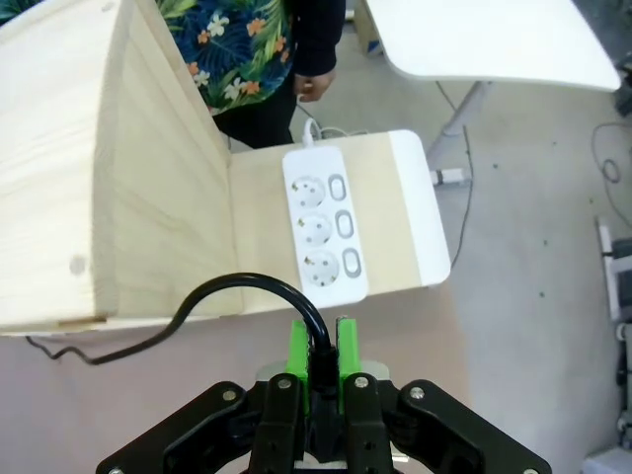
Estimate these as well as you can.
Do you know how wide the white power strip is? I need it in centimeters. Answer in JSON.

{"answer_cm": 6.8}

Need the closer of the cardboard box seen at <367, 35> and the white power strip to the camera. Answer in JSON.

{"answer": "white power strip"}

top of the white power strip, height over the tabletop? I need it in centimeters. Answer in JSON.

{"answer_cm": 9.3}

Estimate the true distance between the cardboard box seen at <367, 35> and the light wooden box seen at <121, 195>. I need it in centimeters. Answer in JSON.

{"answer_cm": 164.1}

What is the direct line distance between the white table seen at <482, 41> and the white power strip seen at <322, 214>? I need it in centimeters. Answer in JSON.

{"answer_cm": 50.4}

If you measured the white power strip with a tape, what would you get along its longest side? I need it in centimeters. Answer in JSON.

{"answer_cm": 17.6}

